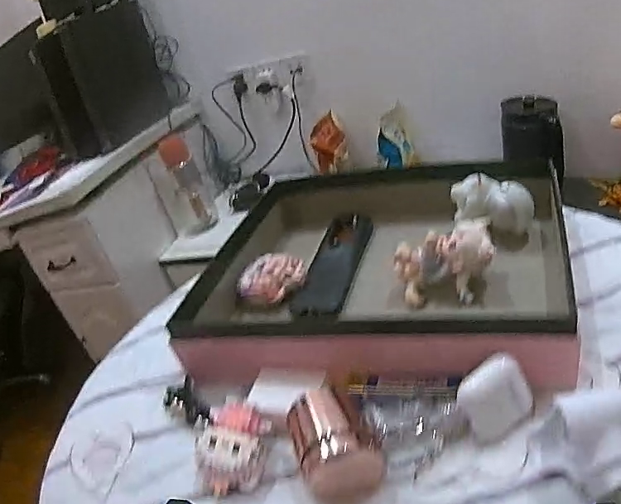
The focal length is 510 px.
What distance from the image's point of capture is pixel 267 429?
298 mm

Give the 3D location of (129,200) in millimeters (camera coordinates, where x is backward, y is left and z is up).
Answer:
(-1198, 441, 141)

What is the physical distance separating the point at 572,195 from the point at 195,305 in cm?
98.7

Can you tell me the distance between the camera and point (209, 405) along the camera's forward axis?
354 millimetres

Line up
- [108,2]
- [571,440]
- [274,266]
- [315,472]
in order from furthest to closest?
[108,2] > [274,266] > [315,472] > [571,440]

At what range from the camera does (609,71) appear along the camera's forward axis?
3.231ft

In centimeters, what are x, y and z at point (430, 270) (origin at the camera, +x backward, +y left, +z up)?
(-37.7, -9.0, -1.3)

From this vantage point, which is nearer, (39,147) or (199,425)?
(199,425)

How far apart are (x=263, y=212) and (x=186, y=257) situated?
2.556 ft

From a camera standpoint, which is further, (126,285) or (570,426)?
(126,285)

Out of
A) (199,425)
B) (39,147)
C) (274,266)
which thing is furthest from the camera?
(39,147)

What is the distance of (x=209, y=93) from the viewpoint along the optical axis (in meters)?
1.414

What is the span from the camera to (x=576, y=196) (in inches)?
42.18

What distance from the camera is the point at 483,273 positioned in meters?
0.394

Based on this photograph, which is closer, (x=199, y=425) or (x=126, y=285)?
(x=199, y=425)

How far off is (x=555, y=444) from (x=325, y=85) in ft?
3.914

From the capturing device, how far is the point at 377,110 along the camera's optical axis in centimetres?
127.2

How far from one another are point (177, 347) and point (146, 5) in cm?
131.2

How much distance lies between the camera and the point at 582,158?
1.121 metres

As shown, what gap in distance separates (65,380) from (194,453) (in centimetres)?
168.2

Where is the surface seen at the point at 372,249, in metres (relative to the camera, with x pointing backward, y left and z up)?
(-0.469, -0.056, 0.003)

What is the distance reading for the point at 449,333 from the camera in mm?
281

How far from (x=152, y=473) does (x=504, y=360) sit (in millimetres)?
240
